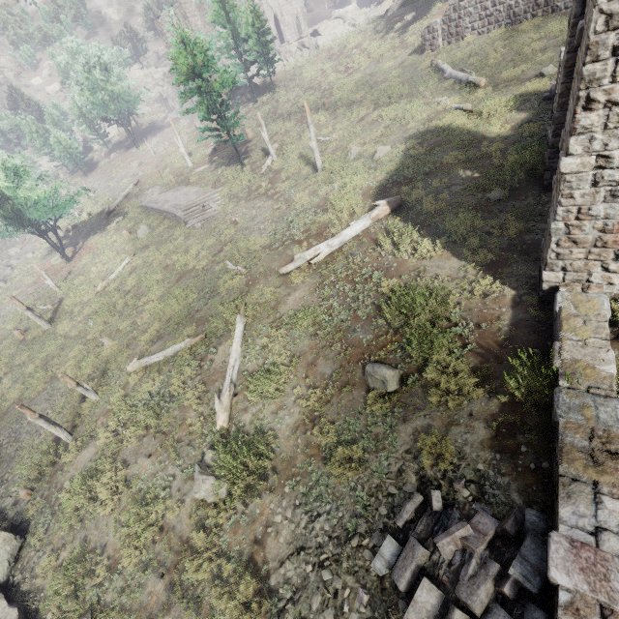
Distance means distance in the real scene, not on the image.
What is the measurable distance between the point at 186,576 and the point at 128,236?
2861 cm

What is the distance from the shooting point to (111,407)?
37.8ft

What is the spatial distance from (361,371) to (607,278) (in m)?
5.87

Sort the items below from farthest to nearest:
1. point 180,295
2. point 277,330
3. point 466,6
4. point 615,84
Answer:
1. point 466,6
2. point 180,295
3. point 277,330
4. point 615,84

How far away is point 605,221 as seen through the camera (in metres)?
5.86

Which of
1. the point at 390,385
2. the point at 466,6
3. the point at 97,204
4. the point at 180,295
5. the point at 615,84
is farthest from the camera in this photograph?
the point at 97,204

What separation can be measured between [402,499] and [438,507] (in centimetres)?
79

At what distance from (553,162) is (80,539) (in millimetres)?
17867

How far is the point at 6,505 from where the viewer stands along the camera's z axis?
11125 mm

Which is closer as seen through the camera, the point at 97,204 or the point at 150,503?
the point at 150,503

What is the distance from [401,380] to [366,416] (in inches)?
52.0

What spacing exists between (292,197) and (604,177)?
15173 millimetres

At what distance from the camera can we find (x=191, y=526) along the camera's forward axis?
7.95 meters

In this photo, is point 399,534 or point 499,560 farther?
point 399,534

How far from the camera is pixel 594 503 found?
4371 millimetres

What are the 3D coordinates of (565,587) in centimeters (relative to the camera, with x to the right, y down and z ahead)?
(324, 352, 392)

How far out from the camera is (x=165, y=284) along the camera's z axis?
18234 mm

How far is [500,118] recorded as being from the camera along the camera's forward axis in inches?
523

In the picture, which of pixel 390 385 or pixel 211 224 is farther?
pixel 211 224

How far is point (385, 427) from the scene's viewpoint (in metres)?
7.41

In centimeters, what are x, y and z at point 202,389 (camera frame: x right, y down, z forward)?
(-362, 270, 1048)

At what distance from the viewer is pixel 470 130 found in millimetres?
13375

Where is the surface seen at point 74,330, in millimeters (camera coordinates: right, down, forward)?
(-14730, 1306, 19438)
